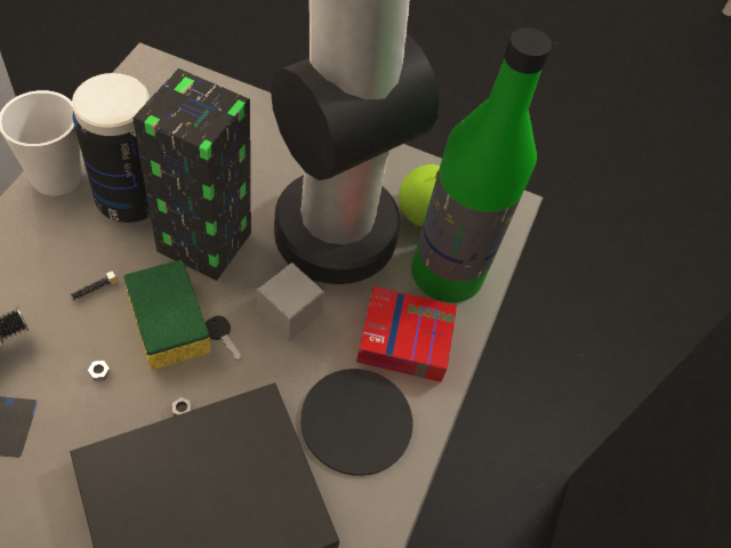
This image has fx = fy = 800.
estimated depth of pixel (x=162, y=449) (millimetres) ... 673
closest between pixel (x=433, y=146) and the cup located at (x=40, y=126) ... cup located at (x=40, y=126)
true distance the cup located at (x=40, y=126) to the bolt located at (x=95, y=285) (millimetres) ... 189
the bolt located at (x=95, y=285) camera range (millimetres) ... 767
